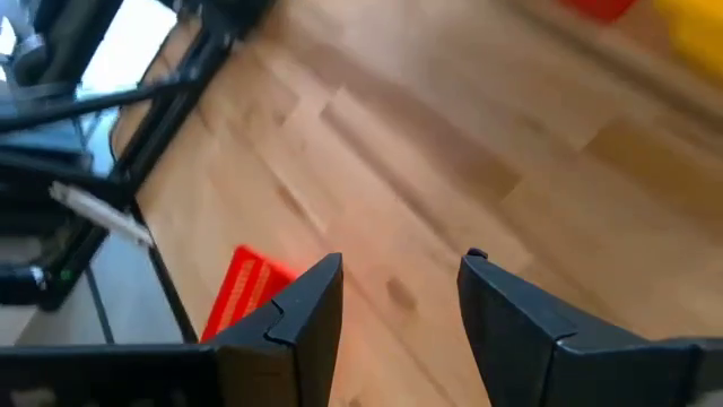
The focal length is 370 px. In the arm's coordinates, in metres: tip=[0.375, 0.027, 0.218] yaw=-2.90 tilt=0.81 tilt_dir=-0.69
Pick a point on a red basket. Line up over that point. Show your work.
Red basket: pixel (257, 277)
Going straight down, the gripper lands at: (531, 290)
Offset right in the picture: about -0.252 m
Offset up in the picture: about 0.015 m
Picture right, in the arm's axes = (cos(yaw), sin(yaw)) = (cos(-2.90), sin(-2.90)) = (-0.971, -0.239)
Picture up, in the arm's axes = (-sin(yaw), cos(yaw)) = (0.239, -0.971)
Move = offset right * picture right + offset up * picture up = -0.252 * (-0.971, -0.239) + 0.015 * (0.239, -0.971) = (0.248, 0.046) m
Goal = tip + move = (0.375, 0.027) + (0.248, 0.046) = (0.623, 0.073) m
Distance to move = sqrt(0.248^2 + 0.046^2) = 0.252 m
Lined up already (within 0.02 m)? 0.252 >= 0.02, so no
